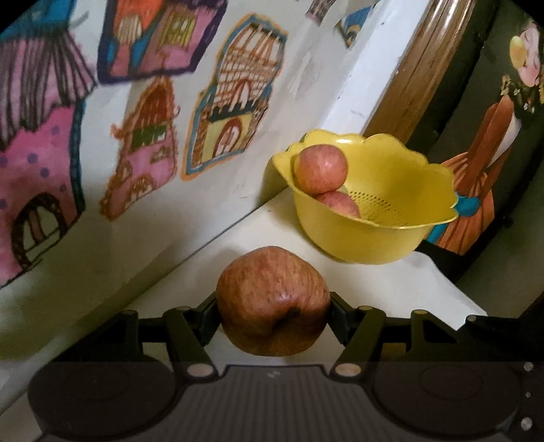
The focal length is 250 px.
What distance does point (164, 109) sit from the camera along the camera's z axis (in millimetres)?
88

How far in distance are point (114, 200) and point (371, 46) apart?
44.6cm

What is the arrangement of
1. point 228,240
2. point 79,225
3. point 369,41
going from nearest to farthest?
point 79,225 → point 228,240 → point 369,41

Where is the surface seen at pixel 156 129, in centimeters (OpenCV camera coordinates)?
(-4.9, -4.5, 9.0)

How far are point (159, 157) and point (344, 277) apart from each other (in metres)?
0.230

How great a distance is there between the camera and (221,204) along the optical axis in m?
0.209

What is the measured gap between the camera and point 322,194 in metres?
0.276

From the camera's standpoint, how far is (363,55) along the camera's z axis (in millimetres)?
325

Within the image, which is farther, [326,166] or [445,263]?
[445,263]

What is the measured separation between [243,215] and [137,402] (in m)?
0.239

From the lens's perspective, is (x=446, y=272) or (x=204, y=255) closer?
(x=204, y=255)

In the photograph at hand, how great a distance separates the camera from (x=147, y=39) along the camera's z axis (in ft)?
0.184

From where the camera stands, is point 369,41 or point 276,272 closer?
point 276,272

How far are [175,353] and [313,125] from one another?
35.5cm

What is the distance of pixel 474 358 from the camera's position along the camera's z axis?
51 millimetres

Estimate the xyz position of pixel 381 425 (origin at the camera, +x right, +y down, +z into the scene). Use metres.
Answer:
(0.022, 0.038, 0.037)

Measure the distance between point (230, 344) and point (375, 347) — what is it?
11.0 cm

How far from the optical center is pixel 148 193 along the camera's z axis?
0.358 ft

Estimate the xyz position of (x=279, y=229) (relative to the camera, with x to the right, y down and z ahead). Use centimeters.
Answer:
(0.6, -0.7, 28.6)

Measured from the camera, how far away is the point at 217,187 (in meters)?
0.182

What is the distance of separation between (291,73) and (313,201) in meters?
0.116

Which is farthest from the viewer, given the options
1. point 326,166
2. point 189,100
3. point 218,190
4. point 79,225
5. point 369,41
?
point 369,41

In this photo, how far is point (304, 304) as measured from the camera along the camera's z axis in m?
0.120
